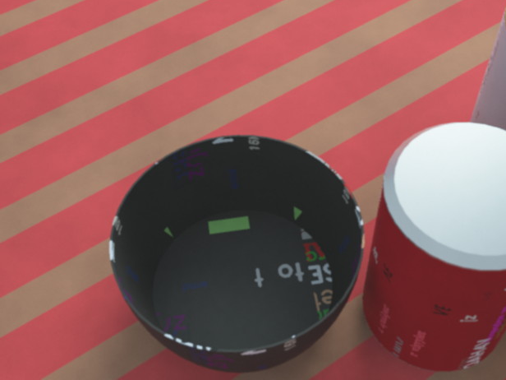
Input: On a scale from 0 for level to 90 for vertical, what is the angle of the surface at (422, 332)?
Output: about 90°
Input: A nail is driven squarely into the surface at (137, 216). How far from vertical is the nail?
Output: about 81°
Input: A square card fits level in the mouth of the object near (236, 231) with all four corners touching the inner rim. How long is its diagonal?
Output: about 119 mm
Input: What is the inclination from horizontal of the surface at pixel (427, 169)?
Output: about 0°
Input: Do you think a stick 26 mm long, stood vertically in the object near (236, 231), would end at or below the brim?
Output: yep
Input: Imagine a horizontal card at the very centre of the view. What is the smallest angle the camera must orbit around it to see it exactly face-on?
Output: about 36°
